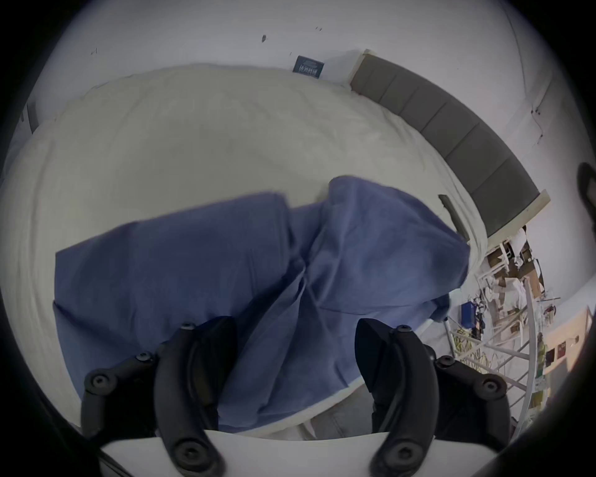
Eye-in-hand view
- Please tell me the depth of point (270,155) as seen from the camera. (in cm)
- Estimated at 20.5 centimetres.
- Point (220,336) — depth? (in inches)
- Approximately 3.3 inches.
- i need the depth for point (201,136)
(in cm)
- It's 18.3 centimetres away.
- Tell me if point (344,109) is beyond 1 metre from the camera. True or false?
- false
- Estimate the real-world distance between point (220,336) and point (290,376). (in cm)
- Around 6.3 centimetres.
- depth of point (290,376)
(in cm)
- Roughly 10.4 centimetres.
